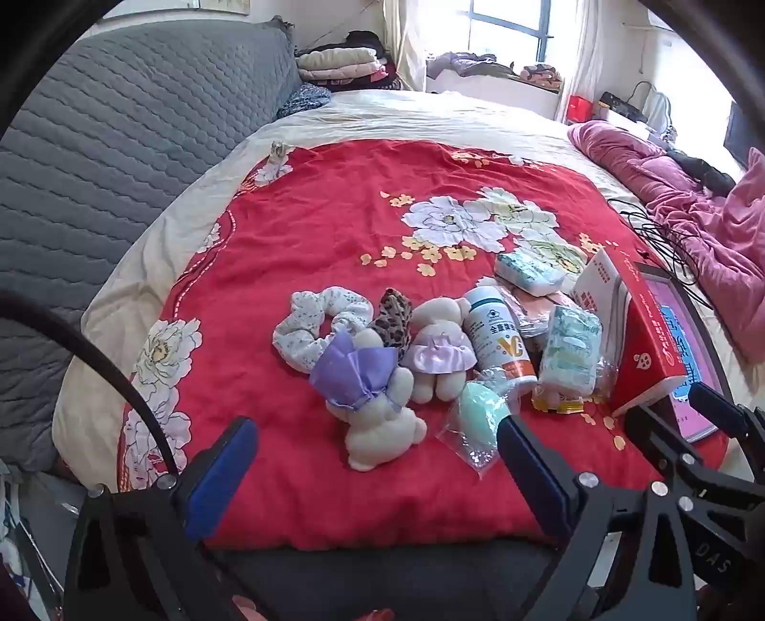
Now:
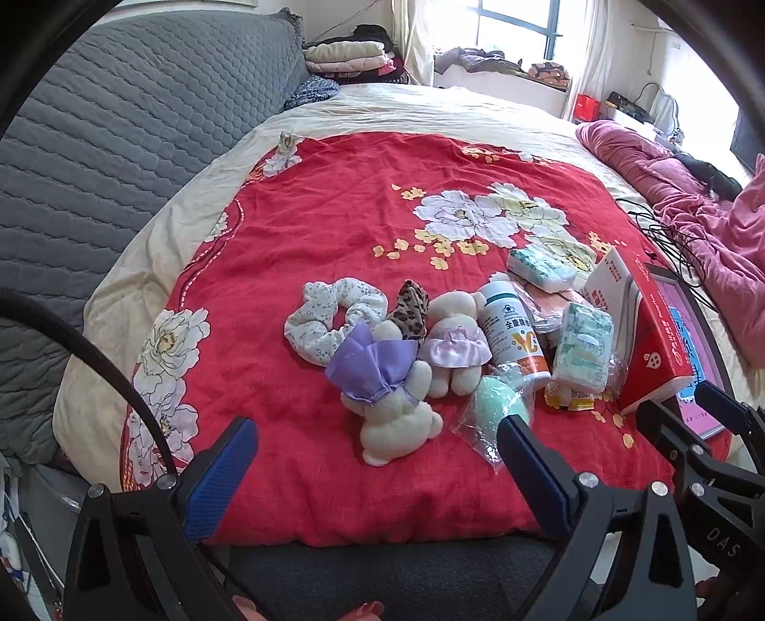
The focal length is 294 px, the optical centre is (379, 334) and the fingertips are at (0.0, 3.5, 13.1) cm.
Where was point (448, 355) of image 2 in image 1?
[432, 361]
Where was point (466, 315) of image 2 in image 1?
[450, 321]
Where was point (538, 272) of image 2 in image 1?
[524, 276]
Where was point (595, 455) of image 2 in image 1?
[584, 458]
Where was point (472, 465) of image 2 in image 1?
[456, 470]
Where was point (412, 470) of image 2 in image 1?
[397, 475]
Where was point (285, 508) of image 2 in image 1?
[273, 512]
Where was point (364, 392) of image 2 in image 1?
[347, 399]
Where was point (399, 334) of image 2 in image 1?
[380, 341]
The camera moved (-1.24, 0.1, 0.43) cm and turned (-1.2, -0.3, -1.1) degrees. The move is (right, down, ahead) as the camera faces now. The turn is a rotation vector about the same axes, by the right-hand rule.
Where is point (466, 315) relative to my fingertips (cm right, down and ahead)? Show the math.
In image 1: (450, 321)
Lens distortion: too large to triangulate
Depth by eye ≈ 25.4 cm
Right of the camera ≈ 7.7 cm
Down from the camera ≈ -1.7 cm
From the fingertips = (right, down, depth) - fingertips = (7.7, -1.7, 25.4) - (0.0, 3.5, 13.1) = (7.7, -5.2, 12.3) cm
Would closing now pinch that exact spot? no
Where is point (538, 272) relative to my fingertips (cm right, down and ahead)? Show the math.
In image 1: (524, 276)
Lens distortion: too large to triangulate
Depth by eye ≈ 28.8 cm
Right of the camera ≈ 17.6 cm
Down from the camera ≈ -6.9 cm
From the fingertips = (right, down, depth) - fingertips = (17.6, -6.9, 28.8) - (0.0, 3.5, 13.1) = (17.6, -10.4, 15.7) cm
Would closing now pinch that exact spot? no
